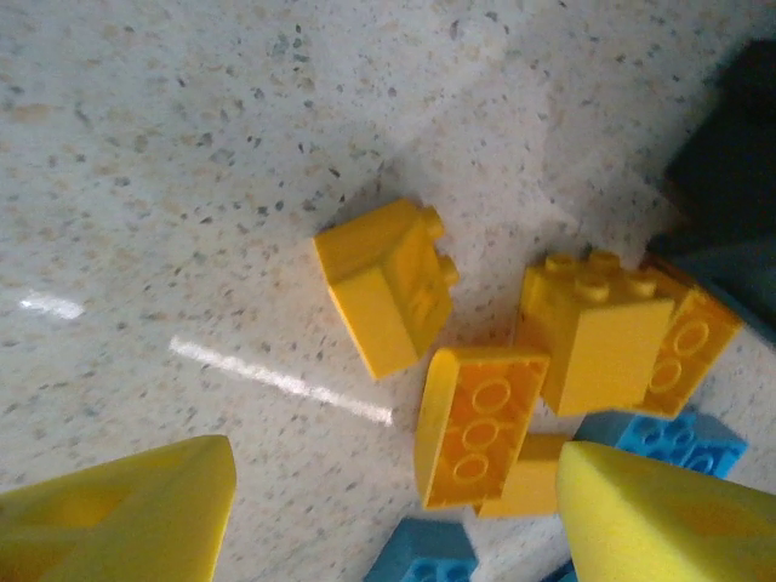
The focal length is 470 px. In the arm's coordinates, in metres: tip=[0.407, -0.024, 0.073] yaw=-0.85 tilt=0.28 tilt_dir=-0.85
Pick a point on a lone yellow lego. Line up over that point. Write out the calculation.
Lone yellow lego: at (386, 285)
Spot straight below the gripper: (361, 373)
Offset right in the image ≈ 0.007 m
Offset up in the image ≈ 0.025 m
Image right, in the arm's axes = (cos(yaw), sin(yaw)) = (cos(-0.85), sin(-0.85)) = (0.660, -0.751)
Image up, in the arm's axes = (-sin(yaw), cos(yaw)) = (0.751, 0.660)
Move = offset right × image right + offset up × image up = 0.007 × (0.660, -0.751) + 0.025 × (0.751, 0.660) = (0.023, 0.011) m
Target = tip + move = (0.407, -0.024) + (0.023, 0.011) = (0.430, -0.013) m
Distance to move = √(0.023² + 0.011²) = 0.025 m
Lined up before the move (within 0.02 m)? 0.025 ≥ 0.02, so no
